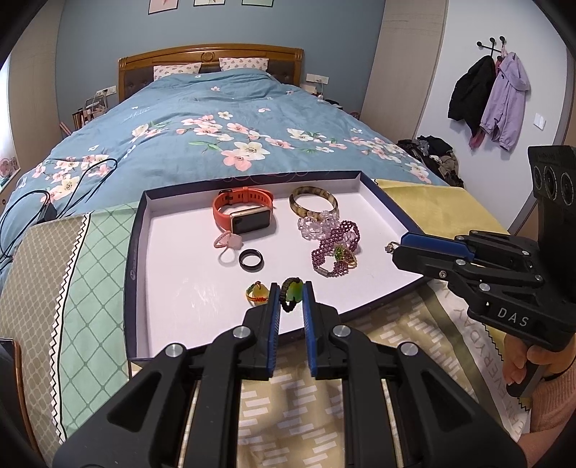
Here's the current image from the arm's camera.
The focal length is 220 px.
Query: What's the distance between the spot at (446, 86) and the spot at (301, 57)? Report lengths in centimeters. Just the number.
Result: 139
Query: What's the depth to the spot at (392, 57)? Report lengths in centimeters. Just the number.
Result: 159
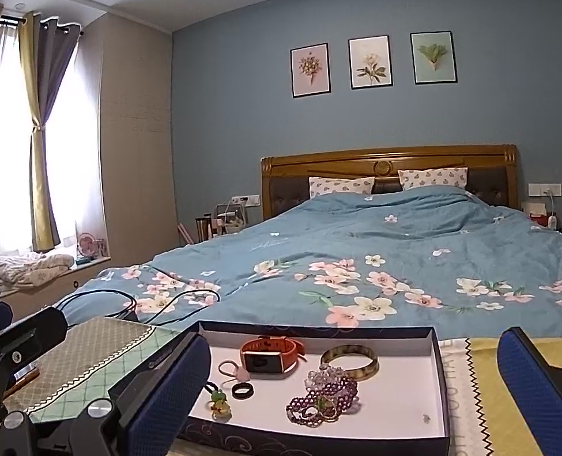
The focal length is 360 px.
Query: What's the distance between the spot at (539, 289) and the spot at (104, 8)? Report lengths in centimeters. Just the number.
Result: 318
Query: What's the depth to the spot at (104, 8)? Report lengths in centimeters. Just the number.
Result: 216
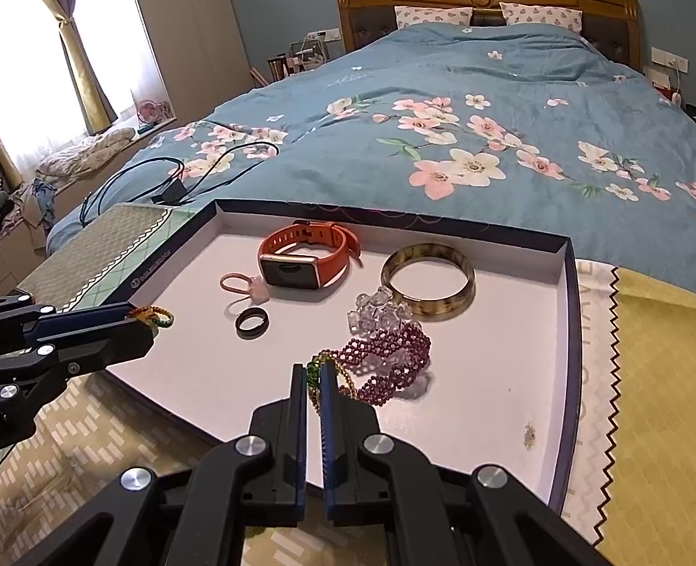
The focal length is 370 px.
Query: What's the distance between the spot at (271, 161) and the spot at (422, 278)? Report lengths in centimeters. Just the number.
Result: 43
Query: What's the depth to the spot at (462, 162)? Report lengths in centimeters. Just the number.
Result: 50
